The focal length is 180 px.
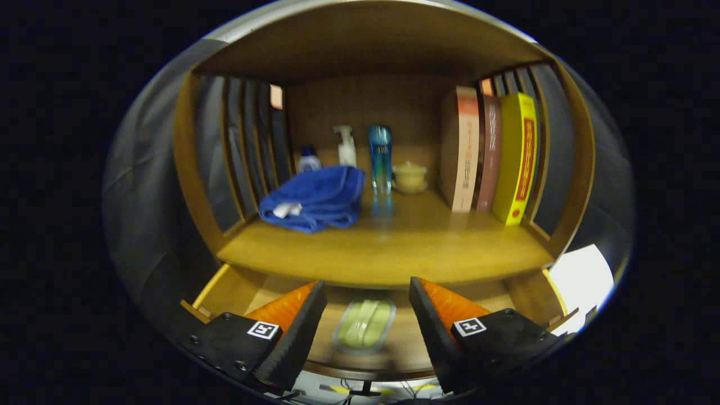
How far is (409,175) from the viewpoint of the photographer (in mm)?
406

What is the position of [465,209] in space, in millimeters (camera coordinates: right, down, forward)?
(204, -1, 335)

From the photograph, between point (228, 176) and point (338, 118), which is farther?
point (338, 118)

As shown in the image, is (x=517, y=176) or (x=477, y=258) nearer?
(x=477, y=258)

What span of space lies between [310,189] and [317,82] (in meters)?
0.38

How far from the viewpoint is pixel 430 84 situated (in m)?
0.35

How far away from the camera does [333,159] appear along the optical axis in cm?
49.5

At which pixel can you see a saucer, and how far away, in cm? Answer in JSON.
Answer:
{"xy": [410, 190], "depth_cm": 43.0}

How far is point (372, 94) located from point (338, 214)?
37.6 centimetres

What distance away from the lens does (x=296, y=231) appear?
303mm

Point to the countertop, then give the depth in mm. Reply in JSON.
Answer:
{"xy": [388, 250], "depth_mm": 245}

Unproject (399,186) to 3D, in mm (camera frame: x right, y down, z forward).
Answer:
(84, -66, 441)

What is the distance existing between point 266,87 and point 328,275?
1.640ft

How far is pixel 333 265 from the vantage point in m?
0.22

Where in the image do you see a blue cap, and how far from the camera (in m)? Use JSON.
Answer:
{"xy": [307, 152], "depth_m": 0.455}

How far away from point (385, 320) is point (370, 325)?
2.3 cm

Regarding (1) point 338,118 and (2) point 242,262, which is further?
(1) point 338,118

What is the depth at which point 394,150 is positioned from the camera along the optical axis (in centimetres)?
46.4

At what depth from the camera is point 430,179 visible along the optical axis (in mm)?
486

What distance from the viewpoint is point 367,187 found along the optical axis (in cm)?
49.5
